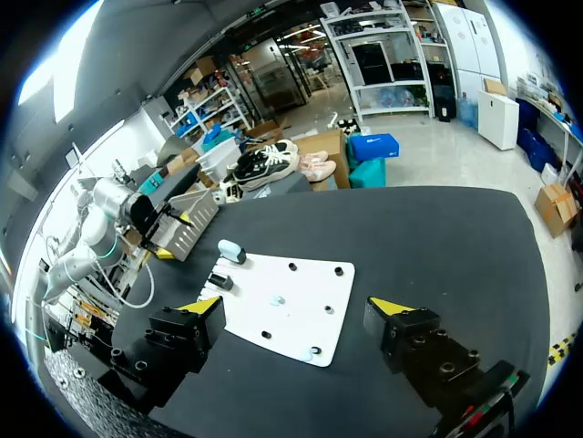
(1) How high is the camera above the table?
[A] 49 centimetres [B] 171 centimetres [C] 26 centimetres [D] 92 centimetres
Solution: [C] 26 centimetres
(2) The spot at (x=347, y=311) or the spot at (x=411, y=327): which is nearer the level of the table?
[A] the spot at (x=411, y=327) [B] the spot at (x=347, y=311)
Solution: [B] the spot at (x=347, y=311)
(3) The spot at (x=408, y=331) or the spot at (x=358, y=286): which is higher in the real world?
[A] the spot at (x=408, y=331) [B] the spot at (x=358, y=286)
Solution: [A] the spot at (x=408, y=331)
